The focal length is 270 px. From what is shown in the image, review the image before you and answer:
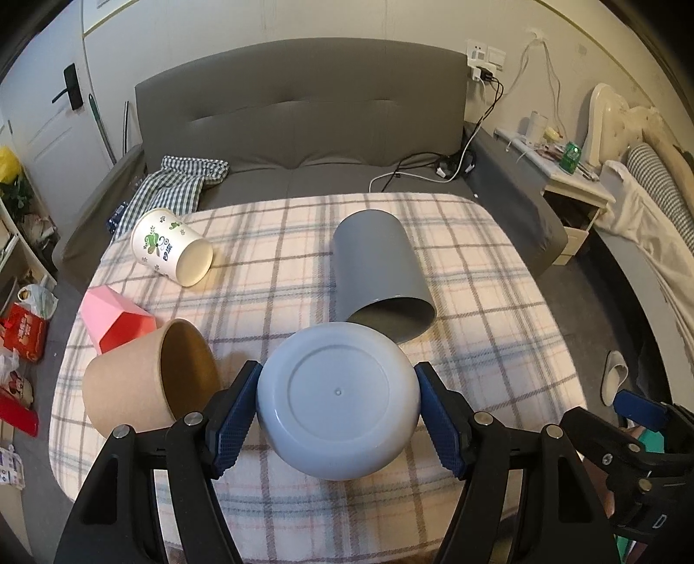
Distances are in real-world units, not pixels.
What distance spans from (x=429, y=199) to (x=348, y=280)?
235 millimetres

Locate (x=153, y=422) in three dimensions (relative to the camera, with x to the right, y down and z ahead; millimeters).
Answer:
(-102, 70, 111)

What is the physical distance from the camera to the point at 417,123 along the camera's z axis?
2.296ft

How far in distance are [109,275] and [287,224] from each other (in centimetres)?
26.3

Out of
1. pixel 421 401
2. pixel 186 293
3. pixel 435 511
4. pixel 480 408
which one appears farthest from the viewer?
pixel 186 293

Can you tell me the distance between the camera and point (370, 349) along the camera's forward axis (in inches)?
4.06

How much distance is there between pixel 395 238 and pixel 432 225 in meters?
0.139

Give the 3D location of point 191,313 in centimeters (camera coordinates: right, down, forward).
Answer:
(-14.3, 1.6, 23.4)

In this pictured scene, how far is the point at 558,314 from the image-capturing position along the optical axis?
0.804 metres

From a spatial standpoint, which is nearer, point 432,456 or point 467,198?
point 432,456

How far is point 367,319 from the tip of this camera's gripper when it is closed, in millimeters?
97

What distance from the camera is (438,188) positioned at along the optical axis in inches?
28.50

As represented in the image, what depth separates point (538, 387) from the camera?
0.605 ft

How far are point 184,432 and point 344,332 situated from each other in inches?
2.81

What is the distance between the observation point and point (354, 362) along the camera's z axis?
100 mm

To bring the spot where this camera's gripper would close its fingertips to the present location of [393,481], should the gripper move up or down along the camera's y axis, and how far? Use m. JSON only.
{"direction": "down", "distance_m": 0.094}

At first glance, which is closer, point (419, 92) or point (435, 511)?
point (435, 511)

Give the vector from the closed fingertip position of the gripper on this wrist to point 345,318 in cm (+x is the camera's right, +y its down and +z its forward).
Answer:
(0.6, -2.1, 4.7)

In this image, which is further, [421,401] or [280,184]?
[280,184]

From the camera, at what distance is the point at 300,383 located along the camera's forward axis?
0.314ft

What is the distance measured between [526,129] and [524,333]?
108.0 cm

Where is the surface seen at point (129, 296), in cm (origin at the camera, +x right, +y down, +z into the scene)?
(-24.7, -0.2, 24.7)

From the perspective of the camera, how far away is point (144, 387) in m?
0.112

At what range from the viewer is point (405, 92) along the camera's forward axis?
0.627 meters

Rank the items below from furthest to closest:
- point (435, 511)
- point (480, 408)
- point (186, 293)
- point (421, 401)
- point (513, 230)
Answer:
1. point (513, 230)
2. point (186, 293)
3. point (480, 408)
4. point (435, 511)
5. point (421, 401)

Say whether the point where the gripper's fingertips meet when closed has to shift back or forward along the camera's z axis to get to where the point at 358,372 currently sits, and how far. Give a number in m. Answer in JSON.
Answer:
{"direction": "back", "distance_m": 0.032}

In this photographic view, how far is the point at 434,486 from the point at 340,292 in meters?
0.161
